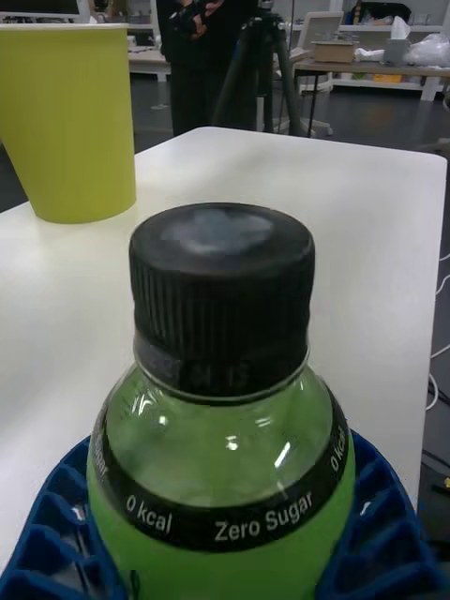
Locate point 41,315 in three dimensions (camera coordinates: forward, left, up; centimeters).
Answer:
(36.6, 18.1, -1.3)

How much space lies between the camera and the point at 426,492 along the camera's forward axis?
2.504 ft

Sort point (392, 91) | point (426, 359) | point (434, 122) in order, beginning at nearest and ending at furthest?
point (426, 359) → point (434, 122) → point (392, 91)

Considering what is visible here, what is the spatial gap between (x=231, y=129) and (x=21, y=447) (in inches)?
35.45

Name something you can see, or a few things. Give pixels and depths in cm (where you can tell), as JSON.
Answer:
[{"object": "tripod", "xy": [258, 66], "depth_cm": 141.3}, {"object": "plastic bottle", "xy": [221, 441]}, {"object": "green bin", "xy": [70, 121], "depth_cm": 44.0}]

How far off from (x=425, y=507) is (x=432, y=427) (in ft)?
1.45

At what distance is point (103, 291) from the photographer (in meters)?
0.40

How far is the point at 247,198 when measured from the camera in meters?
0.60

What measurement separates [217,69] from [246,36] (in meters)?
0.21

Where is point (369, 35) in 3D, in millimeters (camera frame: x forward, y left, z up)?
(3495, -1402, 2559)

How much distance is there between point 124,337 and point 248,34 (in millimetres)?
1428

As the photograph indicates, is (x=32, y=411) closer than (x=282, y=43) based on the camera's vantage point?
Yes

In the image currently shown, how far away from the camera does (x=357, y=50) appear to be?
2.30 meters

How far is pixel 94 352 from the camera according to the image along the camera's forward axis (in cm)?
32.7

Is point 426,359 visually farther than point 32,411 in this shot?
Yes

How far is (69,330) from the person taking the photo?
34.9 cm

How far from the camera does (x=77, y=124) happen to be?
1.460 ft

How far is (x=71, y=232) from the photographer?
1.667ft
